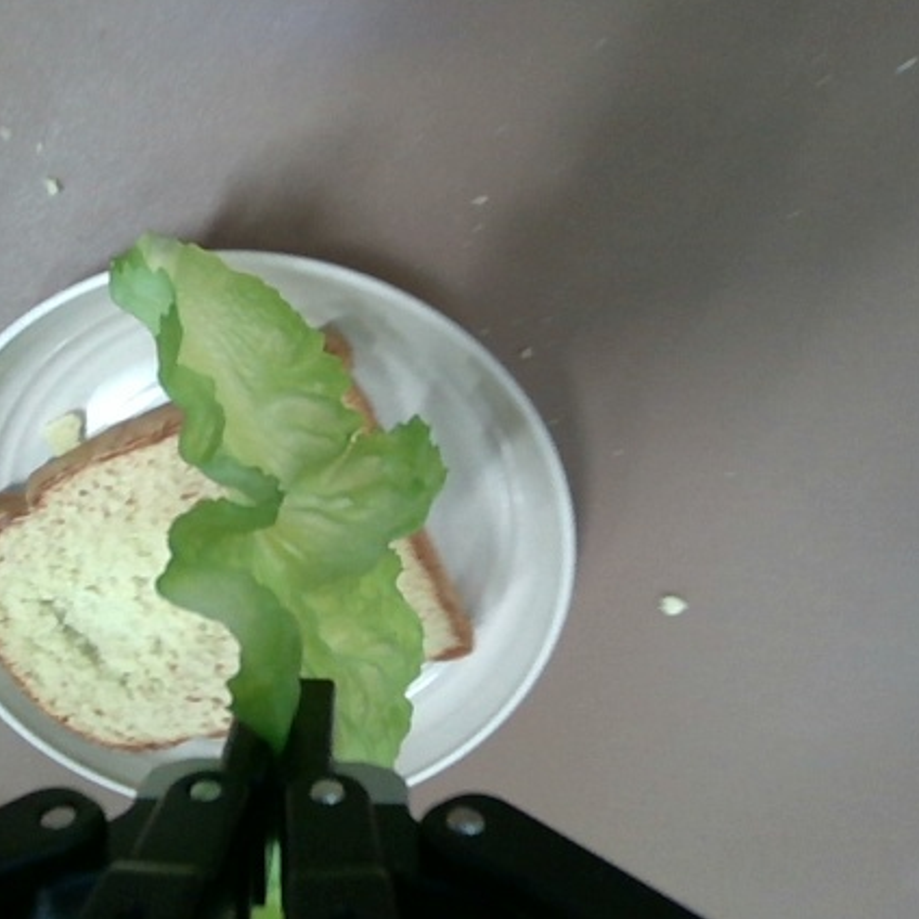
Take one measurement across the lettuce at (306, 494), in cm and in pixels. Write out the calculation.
Real size: about 5.3 cm
Opposite edges: (182, 514), (445, 472)
Apparent size = sqrt((445 - 182)^2 + (514 - 472)^2) = 266 px
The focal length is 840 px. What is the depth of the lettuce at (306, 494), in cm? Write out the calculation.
Depth = focal length * real size / apparent size = 840 * 5.3 / 266 = 16.7 cm
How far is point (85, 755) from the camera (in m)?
0.291
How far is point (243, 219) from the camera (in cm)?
24.3
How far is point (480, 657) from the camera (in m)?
0.283
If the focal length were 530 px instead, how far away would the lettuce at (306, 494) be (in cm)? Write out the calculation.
Depth = focal length * real size / apparent size = 530 * 5.3 / 266 = 10.6 cm
